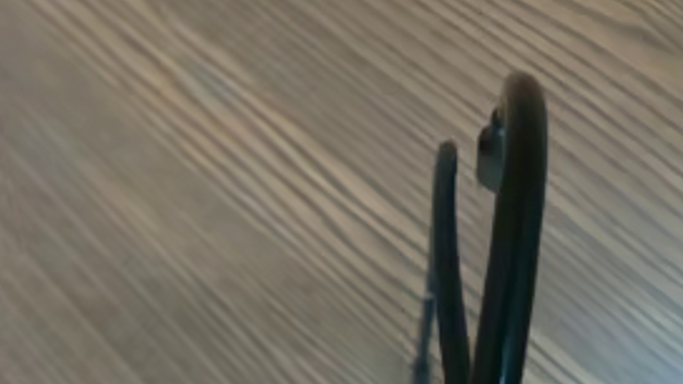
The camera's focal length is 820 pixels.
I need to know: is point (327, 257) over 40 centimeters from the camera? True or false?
false
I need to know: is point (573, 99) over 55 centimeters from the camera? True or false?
false
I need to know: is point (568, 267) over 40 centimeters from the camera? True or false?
false
